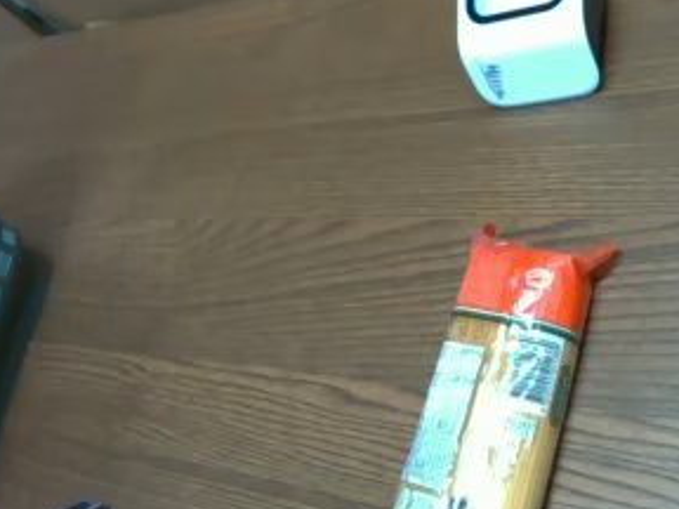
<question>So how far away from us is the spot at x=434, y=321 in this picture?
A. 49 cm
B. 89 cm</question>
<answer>A</answer>
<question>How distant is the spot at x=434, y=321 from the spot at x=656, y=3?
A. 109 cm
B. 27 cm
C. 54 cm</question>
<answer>B</answer>
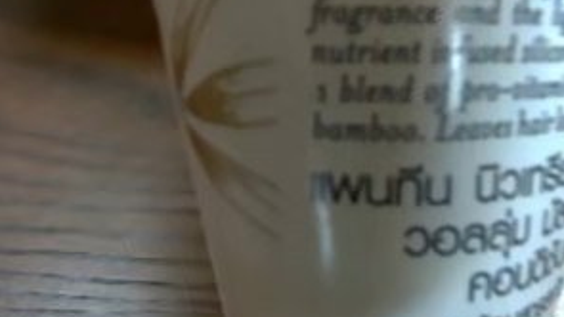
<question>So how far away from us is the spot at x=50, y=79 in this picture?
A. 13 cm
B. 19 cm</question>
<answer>A</answer>
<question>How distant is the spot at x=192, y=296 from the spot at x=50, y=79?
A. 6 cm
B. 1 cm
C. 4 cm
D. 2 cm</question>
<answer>A</answer>
